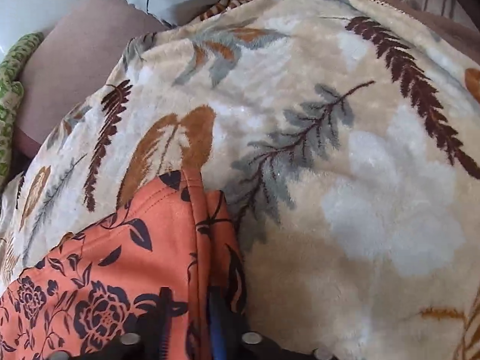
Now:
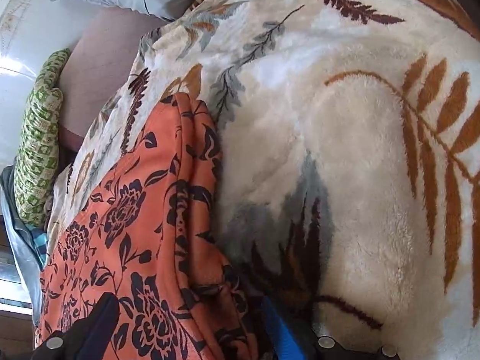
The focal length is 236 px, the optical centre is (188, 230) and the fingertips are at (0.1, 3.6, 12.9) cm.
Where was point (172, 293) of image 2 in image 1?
out of view
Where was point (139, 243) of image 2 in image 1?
out of view
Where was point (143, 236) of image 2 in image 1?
out of view
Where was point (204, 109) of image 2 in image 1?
[225, 210]
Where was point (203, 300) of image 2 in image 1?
out of view
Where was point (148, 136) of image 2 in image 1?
[135, 223]
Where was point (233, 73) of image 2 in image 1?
[278, 170]
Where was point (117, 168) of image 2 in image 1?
[85, 240]
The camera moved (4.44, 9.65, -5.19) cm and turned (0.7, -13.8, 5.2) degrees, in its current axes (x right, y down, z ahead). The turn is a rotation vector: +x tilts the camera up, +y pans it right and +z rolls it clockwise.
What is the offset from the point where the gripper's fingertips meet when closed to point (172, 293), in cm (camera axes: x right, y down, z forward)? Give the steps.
In image 1: out of view, so can't triangulate
Depth by eye: about 11.3 cm
Right of the camera = (x - centre x) * depth / focal length = (172 - 188) * 11.3 / 236 = -0.8 cm
Down from the camera = (y - centre y) * depth / focal length = (293 - 230) * 11.3 / 236 = 3.0 cm
From the fingertips = (right, down, depth) - fingertips = (-0.8, 3.0, 11.3) - (0.1, 3.6, 12.9) = (-0.9, -0.6, -1.6) cm
Between the fingers? yes
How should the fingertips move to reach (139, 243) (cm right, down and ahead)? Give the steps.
In image 1: out of view, so can't triangulate
Depth by eye: about 16.9 cm
Right of the camera = (x - centre x) * depth / focal length = (139 - 188) * 16.9 / 236 = -3.5 cm
Down from the camera = (y - centre y) * depth / focal length = (243 - 230) * 16.9 / 236 = 0.9 cm
From the fingertips = (right, down, depth) - fingertips = (-3.5, 0.9, 16.9) - (0.1, 3.6, 12.9) = (-3.6, -2.7, 4.0) cm
Between the fingers? no
